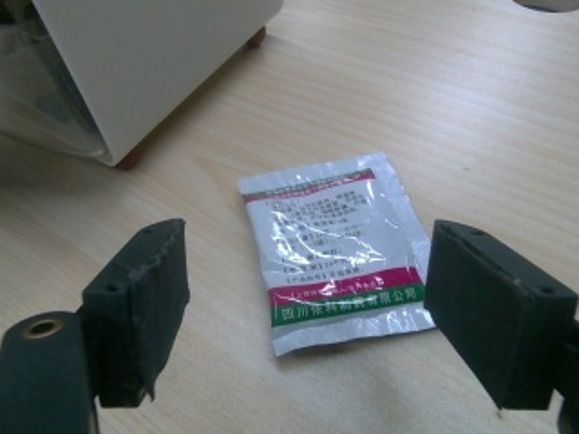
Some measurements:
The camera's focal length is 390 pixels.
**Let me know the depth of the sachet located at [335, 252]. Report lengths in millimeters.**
About 151 millimeters

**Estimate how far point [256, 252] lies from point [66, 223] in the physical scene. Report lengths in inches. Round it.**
About 3 inches

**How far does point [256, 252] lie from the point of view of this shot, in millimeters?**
About 160 millimeters

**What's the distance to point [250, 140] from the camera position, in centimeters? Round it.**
About 20 centimeters

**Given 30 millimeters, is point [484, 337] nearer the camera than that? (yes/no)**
No

